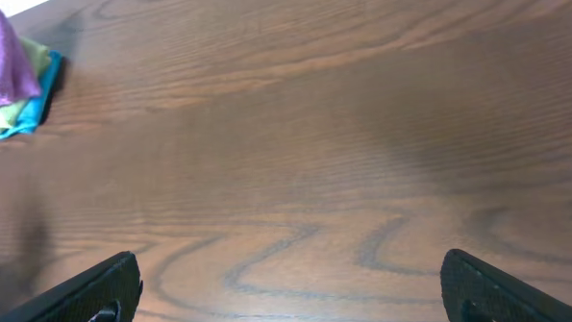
Check whether the surface at (312, 153) lies at a greater depth than the surface at (265, 81). -> no
camera to the surface at (144, 119) distance pls -> roughly 43.3 cm
Find the distance between the surface at (299, 228) and the camera. -> roughly 31.2 cm
Of the surface at (439, 16) and the surface at (141, 121), which has the smaller depth? -> the surface at (439, 16)
For this image, determine the depth of the surface at (532, 221). -> roughly 25.1 cm
In three-dimensional space, how far apart are the surface at (312, 153) and the surface at (141, 121)? -> roughly 25.6 cm
